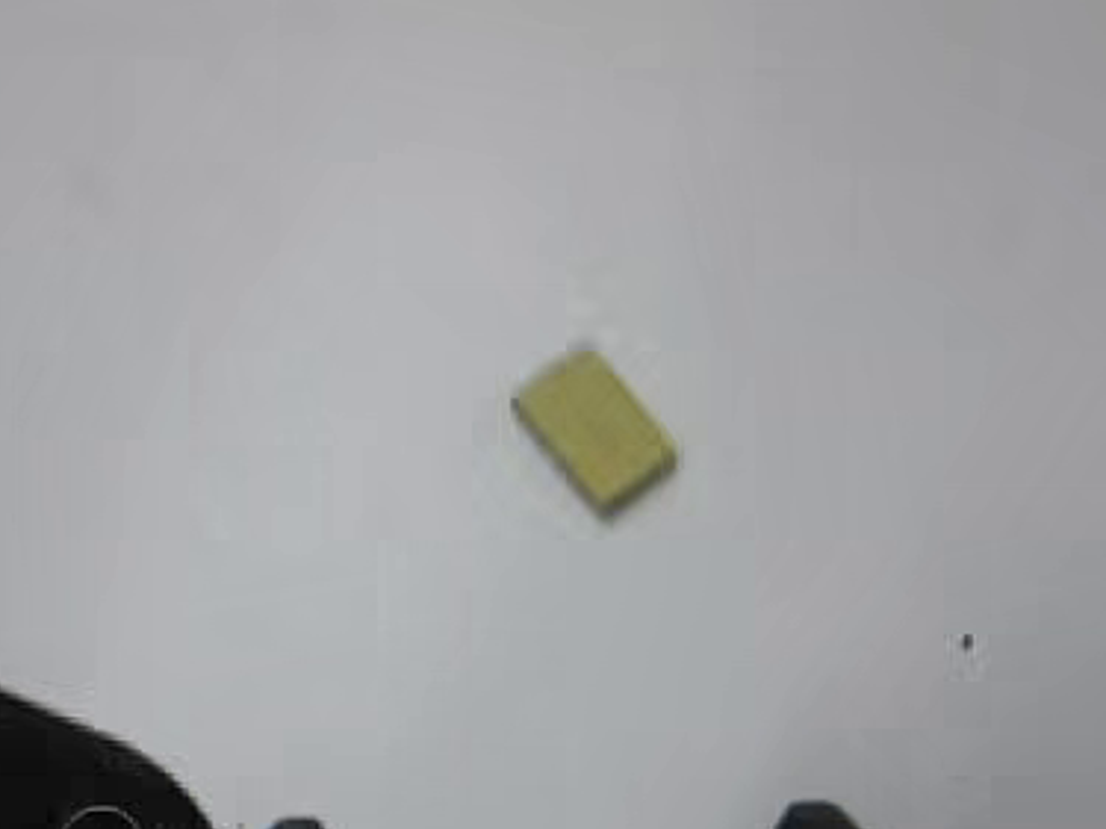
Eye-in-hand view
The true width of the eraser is 2.2 cm.
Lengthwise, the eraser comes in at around 3.4 cm.
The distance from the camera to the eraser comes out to 30.0 cm.
